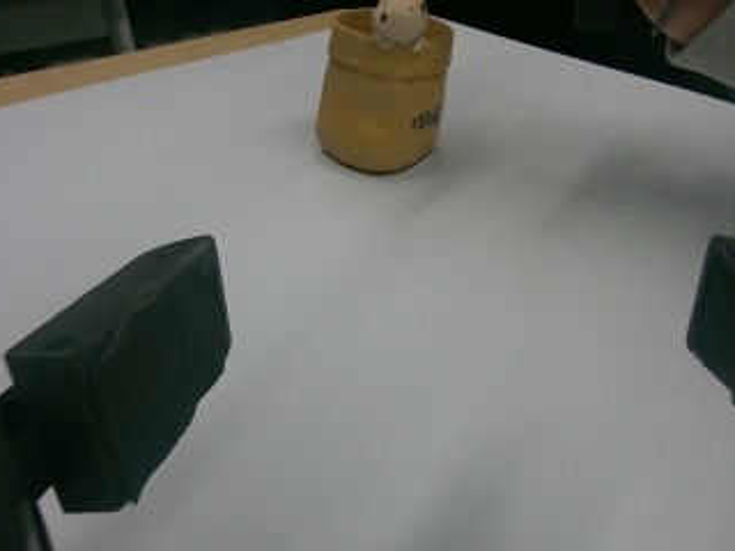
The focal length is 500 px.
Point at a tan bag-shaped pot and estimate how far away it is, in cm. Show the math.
Position in the image: (384, 88)
Endpoints: (325, 83), (441, 101)
Apparent size = sqrt((441 - 325)**2 + (101 - 83)**2) = 117 px
Physical size ~ 6.9 cm
Distance = focal length * physical size / apparent size = 500 * 6.9 / 117 = 29.5 cm
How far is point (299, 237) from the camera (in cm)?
25.7
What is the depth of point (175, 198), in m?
0.269
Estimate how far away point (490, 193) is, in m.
0.316
